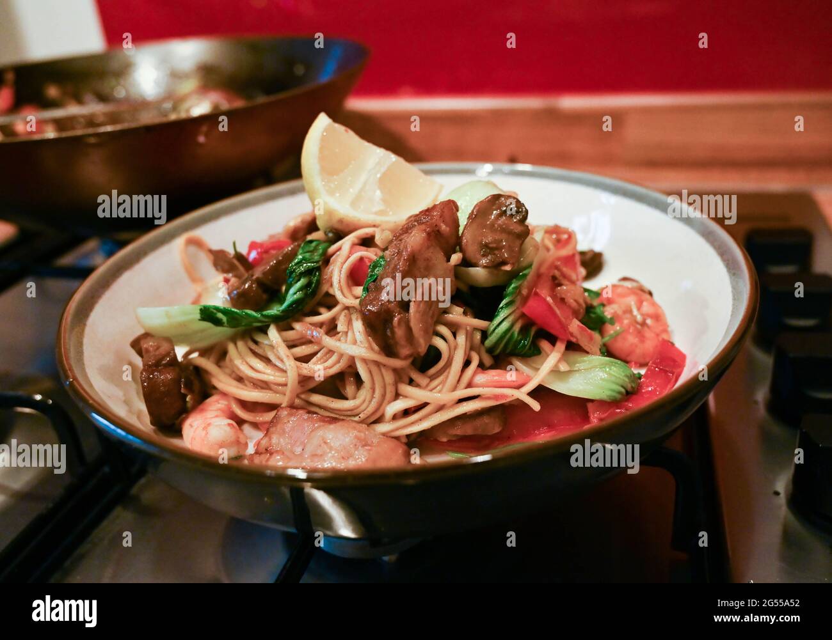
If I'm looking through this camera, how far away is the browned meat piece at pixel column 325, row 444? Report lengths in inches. 10.1 inches, roughly.
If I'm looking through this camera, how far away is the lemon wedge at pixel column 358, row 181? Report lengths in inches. 12.6 inches, roughly.
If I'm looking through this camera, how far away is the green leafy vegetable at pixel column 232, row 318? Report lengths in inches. 11.8 inches, roughly.
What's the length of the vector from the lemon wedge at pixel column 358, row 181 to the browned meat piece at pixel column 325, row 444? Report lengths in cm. They're about 10.5 centimeters apart.
